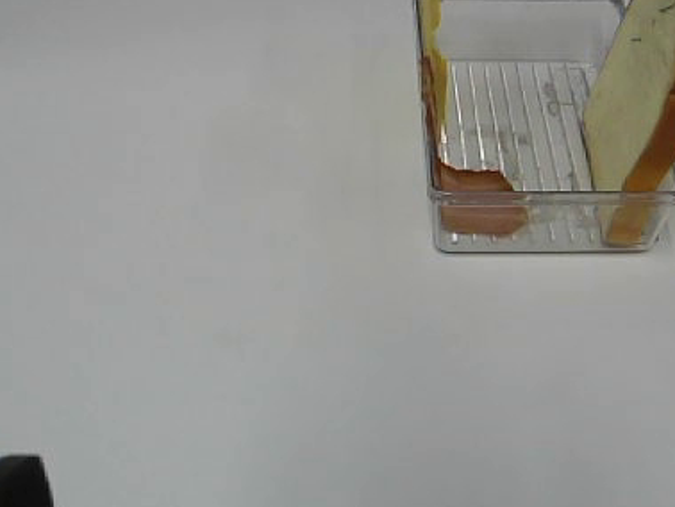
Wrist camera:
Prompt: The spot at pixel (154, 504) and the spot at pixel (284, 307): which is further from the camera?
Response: spot at pixel (284, 307)

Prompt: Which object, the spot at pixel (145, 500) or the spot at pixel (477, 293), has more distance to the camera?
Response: spot at pixel (477, 293)

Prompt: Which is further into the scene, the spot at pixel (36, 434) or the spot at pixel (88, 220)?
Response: spot at pixel (88, 220)

